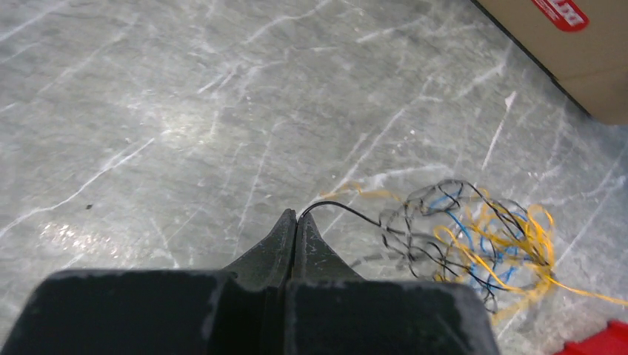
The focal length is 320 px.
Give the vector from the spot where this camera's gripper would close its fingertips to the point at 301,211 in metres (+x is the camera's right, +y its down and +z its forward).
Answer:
(-0.005, 0.011, 0.137)

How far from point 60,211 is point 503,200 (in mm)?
424

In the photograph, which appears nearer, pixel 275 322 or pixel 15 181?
pixel 275 322

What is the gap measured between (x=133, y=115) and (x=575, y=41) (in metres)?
0.41

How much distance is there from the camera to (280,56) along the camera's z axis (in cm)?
27.2

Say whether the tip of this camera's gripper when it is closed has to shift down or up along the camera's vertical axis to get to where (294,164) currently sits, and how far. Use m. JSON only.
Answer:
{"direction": "up", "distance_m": 0.031}

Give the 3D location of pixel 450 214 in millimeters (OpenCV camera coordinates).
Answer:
(148, 38, 342)

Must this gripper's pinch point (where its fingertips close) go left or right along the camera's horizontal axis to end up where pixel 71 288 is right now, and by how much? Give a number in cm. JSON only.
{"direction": "left", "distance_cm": 1.9}

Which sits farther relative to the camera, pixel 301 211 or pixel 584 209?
pixel 584 209

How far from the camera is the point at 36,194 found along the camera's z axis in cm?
22.2

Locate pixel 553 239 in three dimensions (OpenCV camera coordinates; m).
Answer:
(0.303, 0.076, 0.399)

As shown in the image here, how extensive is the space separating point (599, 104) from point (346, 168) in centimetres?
31.6

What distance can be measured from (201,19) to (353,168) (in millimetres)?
178

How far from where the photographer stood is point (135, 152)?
240 mm

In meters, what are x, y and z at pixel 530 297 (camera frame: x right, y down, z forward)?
(0.269, 0.146, 0.391)

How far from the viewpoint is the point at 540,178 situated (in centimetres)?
38.4

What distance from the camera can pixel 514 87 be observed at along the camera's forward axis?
0.36 meters

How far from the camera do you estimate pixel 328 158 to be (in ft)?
0.96

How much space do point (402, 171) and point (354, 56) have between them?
11.9 centimetres

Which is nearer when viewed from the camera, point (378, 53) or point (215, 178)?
point (215, 178)

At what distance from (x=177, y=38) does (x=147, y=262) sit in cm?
17.5

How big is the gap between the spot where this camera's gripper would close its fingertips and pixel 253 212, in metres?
0.13

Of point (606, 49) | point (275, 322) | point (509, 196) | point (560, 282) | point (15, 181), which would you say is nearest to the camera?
point (275, 322)

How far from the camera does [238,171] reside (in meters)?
0.27

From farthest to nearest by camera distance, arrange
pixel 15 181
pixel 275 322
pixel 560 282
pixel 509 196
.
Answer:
1. pixel 560 282
2. pixel 509 196
3. pixel 15 181
4. pixel 275 322

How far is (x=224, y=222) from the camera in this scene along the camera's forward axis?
26.5 cm

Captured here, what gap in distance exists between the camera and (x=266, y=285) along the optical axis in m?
0.07
